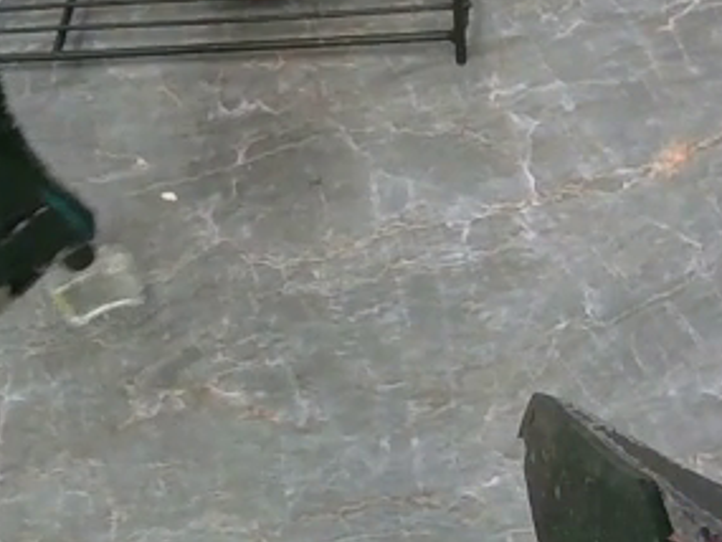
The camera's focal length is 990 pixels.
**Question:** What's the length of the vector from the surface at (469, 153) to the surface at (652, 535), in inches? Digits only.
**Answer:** 14.5

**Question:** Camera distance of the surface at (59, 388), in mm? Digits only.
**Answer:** 437

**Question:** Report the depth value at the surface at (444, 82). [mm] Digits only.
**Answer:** 485

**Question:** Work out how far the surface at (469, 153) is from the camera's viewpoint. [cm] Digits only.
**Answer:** 46.6

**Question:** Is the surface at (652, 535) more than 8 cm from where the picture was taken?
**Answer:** yes

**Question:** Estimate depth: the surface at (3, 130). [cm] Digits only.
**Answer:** 34.0

